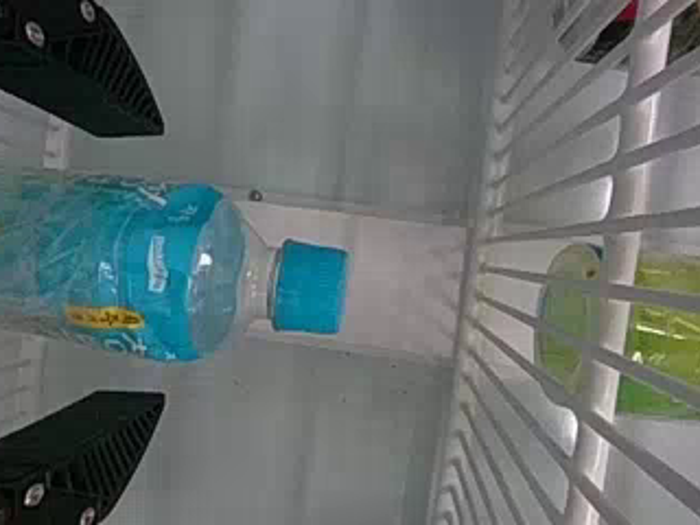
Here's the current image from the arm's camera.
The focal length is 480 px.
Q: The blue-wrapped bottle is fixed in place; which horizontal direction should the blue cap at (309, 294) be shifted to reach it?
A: left
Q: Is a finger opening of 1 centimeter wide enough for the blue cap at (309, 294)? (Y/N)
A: N
